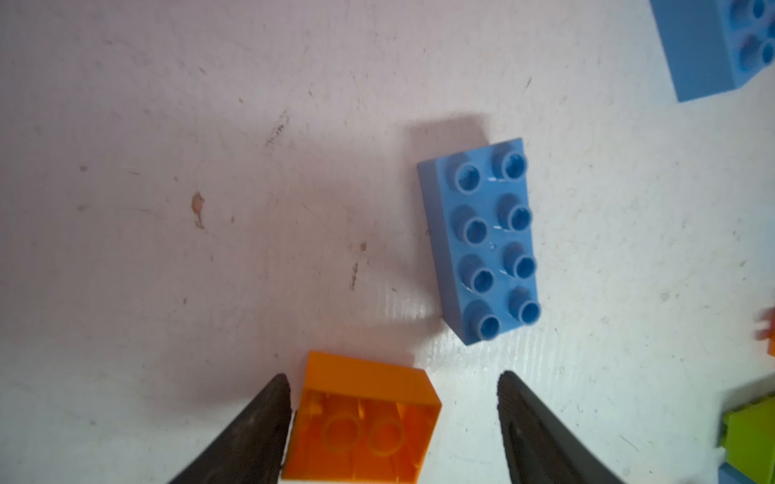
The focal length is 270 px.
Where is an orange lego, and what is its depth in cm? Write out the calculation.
Pixel: (369, 407)
Endpoints: (295, 414), (430, 437)
Apparent span = sqrt((430 - 295)^2 + (437 - 414)^2) = 137 px
Real span: about 4.8 cm
Distance from the camera = focal length * real span / apparent span = 270 * 4.8 / 137 = 9.5 cm
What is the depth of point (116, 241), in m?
0.086
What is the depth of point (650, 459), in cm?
16.2
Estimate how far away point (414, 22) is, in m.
0.093
